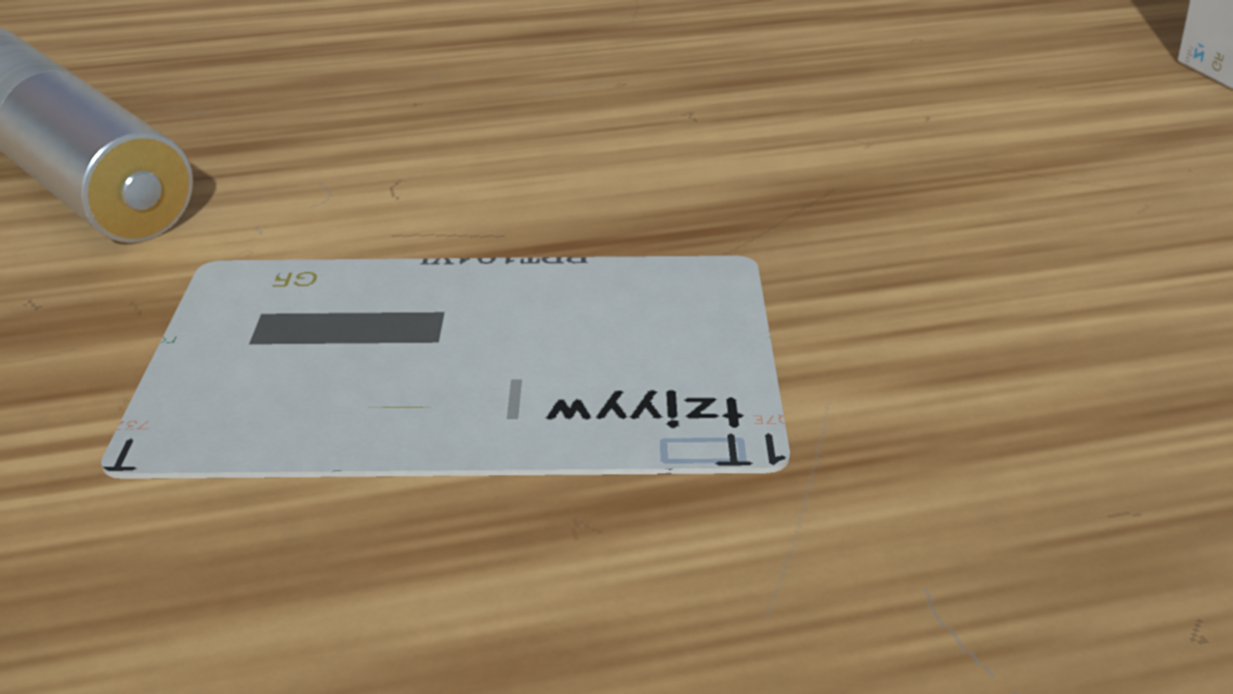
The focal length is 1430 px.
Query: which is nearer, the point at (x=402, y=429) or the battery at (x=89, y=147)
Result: the point at (x=402, y=429)
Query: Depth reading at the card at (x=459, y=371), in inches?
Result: 7.7 inches
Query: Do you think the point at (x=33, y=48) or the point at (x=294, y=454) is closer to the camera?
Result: the point at (x=294, y=454)
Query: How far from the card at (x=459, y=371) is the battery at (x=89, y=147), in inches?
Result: 2.9 inches
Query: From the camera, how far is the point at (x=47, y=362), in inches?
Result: 7.9 inches
